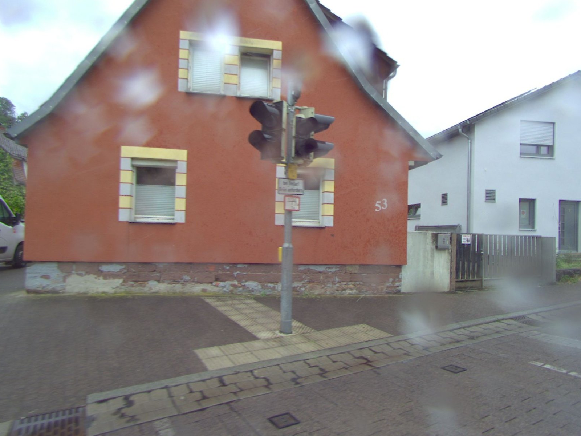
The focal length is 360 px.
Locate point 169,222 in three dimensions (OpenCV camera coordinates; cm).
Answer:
(-240, 8, 699)

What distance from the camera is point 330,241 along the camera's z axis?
7.58 m

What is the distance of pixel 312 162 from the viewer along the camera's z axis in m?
7.54

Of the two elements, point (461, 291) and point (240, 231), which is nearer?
point (240, 231)

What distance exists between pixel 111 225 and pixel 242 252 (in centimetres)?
255

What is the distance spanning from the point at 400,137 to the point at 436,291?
3399mm

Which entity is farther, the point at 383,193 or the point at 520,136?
the point at 520,136

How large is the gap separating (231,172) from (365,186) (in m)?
2.85

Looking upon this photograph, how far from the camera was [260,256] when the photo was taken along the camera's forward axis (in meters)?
7.28

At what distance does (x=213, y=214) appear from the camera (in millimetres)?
7107

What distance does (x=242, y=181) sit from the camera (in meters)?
7.21

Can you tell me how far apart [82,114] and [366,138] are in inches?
224

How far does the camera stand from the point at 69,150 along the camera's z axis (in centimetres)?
661

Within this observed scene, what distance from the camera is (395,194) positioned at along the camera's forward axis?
790cm

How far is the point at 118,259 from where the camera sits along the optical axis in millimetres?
6788

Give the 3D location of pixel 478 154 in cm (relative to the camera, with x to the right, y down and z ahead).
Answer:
(757, -245, 1469)

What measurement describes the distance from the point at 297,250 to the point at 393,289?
2342 mm

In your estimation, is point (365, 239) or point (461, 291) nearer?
point (365, 239)

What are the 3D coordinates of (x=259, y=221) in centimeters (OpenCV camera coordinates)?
(-64, 7, 729)

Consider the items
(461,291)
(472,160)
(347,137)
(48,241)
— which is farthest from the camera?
(472,160)

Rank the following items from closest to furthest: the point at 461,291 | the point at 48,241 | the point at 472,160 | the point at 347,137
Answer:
the point at 48,241 < the point at 347,137 < the point at 461,291 < the point at 472,160

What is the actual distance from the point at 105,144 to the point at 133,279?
2560 mm

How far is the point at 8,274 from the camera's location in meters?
8.90
